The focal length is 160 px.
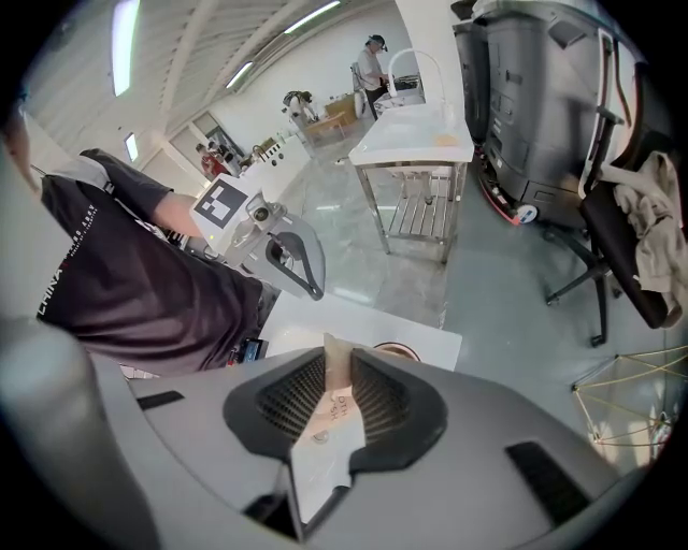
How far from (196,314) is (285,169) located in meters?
2.96

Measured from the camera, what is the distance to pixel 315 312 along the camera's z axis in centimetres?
35.1

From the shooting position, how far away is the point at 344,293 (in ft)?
4.08

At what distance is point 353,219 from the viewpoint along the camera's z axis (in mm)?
1577

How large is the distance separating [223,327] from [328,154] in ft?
10.65

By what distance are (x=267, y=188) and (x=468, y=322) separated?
295.9cm

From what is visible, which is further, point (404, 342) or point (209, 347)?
point (209, 347)

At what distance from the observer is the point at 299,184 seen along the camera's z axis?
2.47 meters

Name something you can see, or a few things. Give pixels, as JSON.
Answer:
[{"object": "cup", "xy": [395, 349]}, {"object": "pale toothbrush", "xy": [339, 363]}]

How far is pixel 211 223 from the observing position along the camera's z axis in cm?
15.6

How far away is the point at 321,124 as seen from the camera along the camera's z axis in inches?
112.76

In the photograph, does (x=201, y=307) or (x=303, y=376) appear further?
(x=201, y=307)

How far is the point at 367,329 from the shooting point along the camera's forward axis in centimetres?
29.1

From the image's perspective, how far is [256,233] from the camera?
18.6 cm

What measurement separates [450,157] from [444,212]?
604 mm

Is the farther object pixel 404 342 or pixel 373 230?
pixel 373 230

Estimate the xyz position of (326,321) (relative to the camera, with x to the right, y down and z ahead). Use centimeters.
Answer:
(-3.1, 10.8, 33.1)

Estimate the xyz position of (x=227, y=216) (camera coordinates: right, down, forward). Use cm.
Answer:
(-13.1, -6.2, 16.1)
